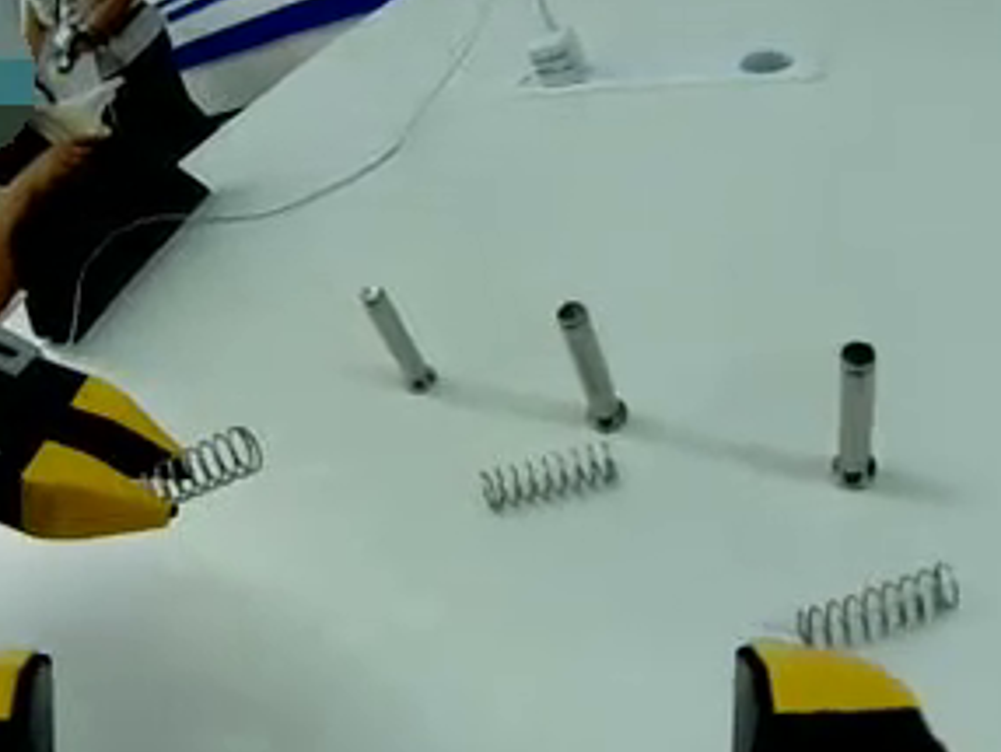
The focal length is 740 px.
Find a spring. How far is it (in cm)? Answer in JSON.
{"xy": [558, 477], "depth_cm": 27.7}
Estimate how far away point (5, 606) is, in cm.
35.8
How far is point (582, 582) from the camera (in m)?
0.239
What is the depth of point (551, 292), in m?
0.373
